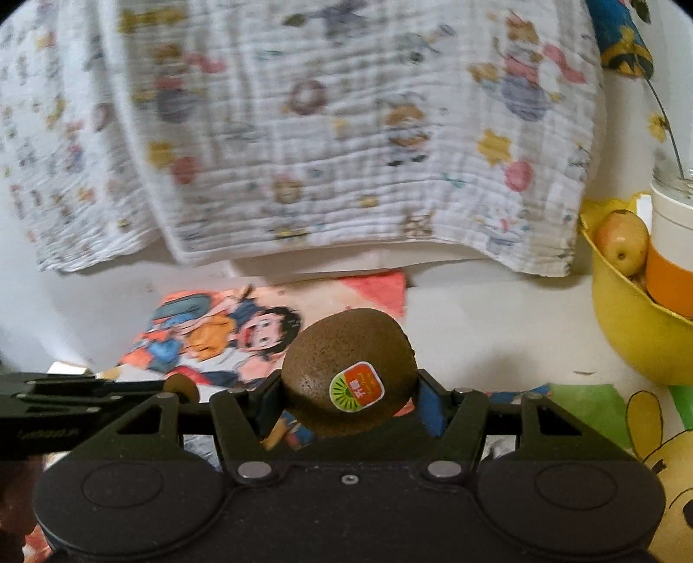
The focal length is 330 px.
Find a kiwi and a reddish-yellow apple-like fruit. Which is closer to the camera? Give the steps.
Kiwi: at (346, 368), depth ≈ 11.7 cm
Reddish-yellow apple-like fruit: at (622, 247), depth ≈ 19.6 cm
Depths: 11.7 < 19.6
Closer: kiwi
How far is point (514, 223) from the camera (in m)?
0.25
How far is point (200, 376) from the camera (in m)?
0.32
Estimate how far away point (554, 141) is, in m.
0.20
